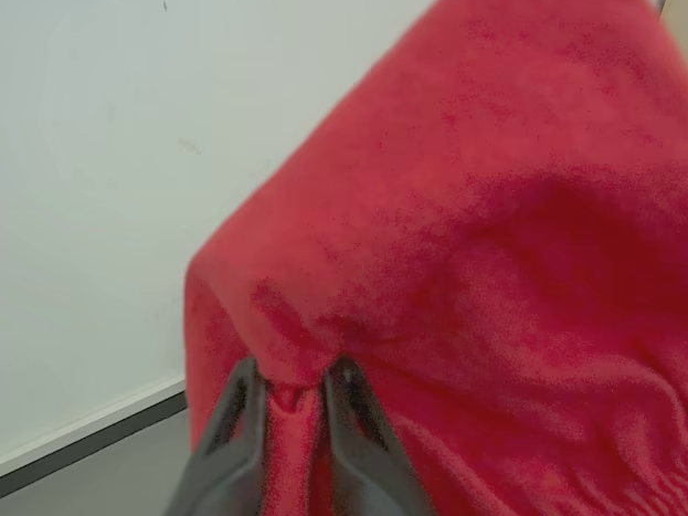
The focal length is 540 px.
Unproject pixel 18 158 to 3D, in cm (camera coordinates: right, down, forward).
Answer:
(-35.2, -11.0, 56.3)

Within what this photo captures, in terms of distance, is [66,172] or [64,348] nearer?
[66,172]

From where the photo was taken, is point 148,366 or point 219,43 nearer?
point 219,43

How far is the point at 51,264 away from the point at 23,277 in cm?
3.5

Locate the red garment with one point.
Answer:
[514,295]

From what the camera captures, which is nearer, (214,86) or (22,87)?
(22,87)

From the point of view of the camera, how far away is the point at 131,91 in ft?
2.044

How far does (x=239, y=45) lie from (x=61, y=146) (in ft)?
0.829

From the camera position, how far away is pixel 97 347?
70.9 cm

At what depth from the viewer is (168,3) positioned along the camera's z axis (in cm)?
61.8

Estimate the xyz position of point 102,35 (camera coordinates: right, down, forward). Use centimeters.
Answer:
(-25.9, -23.8, 58.2)

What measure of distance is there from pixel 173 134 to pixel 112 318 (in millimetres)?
260

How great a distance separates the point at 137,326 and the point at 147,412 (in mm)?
158

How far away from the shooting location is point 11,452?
0.669 metres

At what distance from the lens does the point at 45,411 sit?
686 mm

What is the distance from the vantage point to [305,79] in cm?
78.4

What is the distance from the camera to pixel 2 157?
21.72 inches

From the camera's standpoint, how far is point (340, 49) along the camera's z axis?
805mm
